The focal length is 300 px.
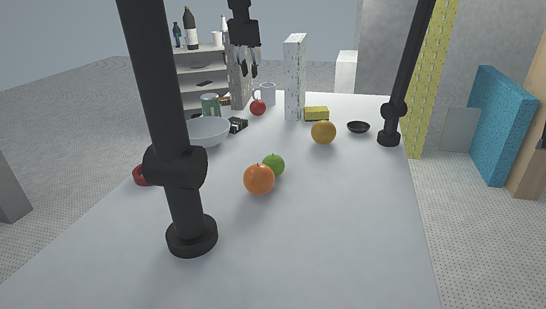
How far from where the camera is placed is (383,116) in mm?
931

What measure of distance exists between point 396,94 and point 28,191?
250.8 centimetres

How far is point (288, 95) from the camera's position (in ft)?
3.648

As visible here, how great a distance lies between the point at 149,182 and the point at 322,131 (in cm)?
56.9

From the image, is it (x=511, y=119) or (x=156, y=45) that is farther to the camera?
(x=511, y=119)

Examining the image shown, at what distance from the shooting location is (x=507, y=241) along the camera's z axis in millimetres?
1602

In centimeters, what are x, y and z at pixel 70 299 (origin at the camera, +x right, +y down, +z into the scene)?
(-35.5, 25.4, 52.7)

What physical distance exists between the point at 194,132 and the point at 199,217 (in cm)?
52.5

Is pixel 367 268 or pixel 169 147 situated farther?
pixel 367 268

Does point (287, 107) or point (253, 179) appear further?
point (287, 107)

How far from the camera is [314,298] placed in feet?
1.681

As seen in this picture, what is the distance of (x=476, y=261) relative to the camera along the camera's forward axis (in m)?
1.498

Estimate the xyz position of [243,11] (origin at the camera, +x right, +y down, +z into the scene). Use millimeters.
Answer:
(-77, -369, 774)

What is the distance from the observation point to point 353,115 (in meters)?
1.183

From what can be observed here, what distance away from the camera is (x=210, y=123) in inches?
42.28

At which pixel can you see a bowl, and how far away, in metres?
[207, 130], 1.070 metres

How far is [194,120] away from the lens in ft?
3.470

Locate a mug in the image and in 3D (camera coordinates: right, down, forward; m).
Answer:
(266, 93), at (-0.026, -0.256, 1.264)

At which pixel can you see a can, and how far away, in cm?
(210,105), 106.2 cm

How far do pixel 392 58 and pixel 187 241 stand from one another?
1.931 m
